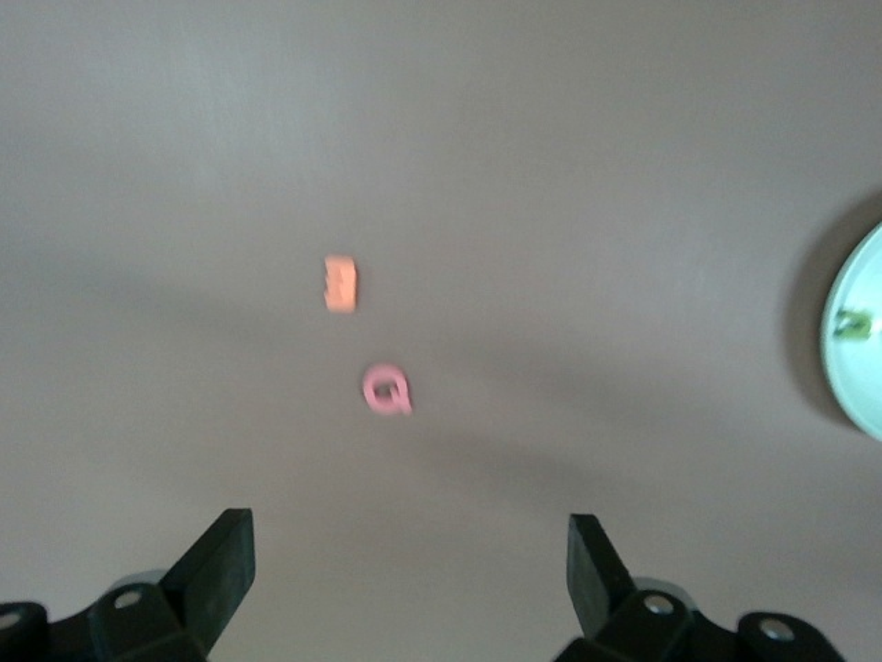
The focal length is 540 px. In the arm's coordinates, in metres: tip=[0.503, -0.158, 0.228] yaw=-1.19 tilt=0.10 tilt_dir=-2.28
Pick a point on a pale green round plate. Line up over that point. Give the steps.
Pale green round plate: pixel (852, 313)
Where the gripper would land: (416, 365)
Offset right in the picture ≈ 0.325 m
Offset up in the picture ≈ 0.034 m
Picture right, in the arm's axes = (cos(yaw), sin(yaw)) = (cos(-1.19), sin(-1.19)) = (0.372, -0.928)
Picture up, in the arm's axes = (-sin(yaw), cos(yaw)) = (0.928, 0.372)
Move = offset right * picture right + offset up * picture up = 0.325 * (0.372, -0.928) + 0.034 * (0.928, 0.372) = (0.152, -0.289) m
Target = tip + move = (0.503, -0.158) + (0.152, -0.289) = (0.655, -0.447) m
Length of the move = sqrt(0.152^2 + (-0.289)^2) = 0.327 m
Already lined up (within 0.02 m)? 0.327 >= 0.02, so no
